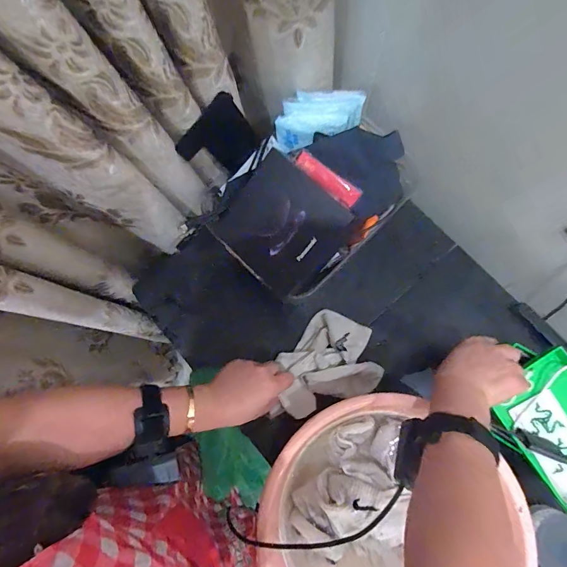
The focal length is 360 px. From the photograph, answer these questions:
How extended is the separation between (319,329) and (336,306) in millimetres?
44

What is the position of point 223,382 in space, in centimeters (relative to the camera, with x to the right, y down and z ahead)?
(-7.2, 12.1, 43.9)

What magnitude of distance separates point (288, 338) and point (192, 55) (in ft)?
1.198

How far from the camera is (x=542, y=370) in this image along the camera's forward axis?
43.6 cm

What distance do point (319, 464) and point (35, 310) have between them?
1.294ft

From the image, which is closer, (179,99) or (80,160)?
(80,160)

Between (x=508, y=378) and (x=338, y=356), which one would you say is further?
(x=338, y=356)

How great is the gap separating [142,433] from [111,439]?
0.102 ft

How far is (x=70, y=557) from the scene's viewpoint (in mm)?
240

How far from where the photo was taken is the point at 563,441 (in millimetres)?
426

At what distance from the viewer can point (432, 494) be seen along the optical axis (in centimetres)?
29.8

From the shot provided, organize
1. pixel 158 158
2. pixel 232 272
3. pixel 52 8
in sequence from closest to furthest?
pixel 52 8 → pixel 158 158 → pixel 232 272

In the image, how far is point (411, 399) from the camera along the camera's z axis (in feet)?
1.392

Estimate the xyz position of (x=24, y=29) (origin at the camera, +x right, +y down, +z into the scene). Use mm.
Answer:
(-153, -150, 214)

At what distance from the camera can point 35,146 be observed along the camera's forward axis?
28.3cm

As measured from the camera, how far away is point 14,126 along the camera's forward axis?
25.5cm

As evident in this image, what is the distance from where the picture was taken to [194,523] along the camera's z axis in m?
0.461

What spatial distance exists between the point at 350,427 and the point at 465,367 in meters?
0.170

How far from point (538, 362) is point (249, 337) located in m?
0.374

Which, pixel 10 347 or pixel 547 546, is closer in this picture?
pixel 547 546

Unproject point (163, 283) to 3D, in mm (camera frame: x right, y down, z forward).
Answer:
(-184, 0, 557)

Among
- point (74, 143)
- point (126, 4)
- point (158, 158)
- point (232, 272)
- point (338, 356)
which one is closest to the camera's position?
point (126, 4)

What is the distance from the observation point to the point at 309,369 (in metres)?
0.500
